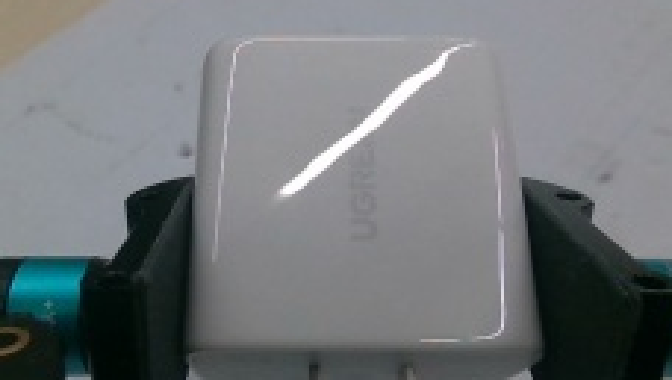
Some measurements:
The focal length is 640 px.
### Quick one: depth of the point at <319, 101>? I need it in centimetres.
10.4 centimetres

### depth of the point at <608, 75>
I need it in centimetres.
25.5 centimetres

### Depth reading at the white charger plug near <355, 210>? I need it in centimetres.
9.5 centimetres

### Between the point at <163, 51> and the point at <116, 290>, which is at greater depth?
the point at <163, 51>

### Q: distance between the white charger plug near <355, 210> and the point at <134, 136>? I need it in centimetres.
16.5 centimetres

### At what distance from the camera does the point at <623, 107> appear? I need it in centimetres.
24.6 centimetres

